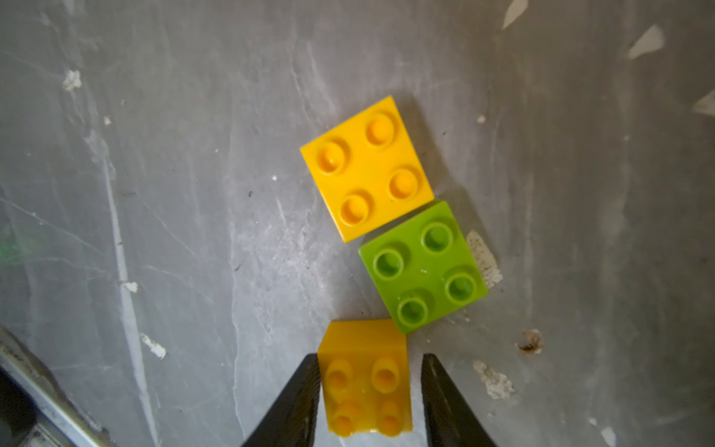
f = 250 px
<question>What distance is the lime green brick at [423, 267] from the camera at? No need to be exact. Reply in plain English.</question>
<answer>From where the picture was taken, the lime green brick at [423, 267] is about 8 cm away.</answer>
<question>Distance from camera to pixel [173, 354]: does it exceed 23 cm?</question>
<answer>Nope</answer>
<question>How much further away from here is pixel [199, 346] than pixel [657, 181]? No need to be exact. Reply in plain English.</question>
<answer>From the viewpoint, pixel [199, 346] is farther than pixel [657, 181] by approximately 3 cm.</answer>
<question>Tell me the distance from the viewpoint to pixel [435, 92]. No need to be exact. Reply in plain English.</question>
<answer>Pixel [435, 92] appears at a camera distance of 9 cm.</answer>
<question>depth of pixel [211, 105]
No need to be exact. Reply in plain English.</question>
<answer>By my estimate, pixel [211, 105] is 10 cm from the camera.</answer>
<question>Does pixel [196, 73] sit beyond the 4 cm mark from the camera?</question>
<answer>Yep</answer>
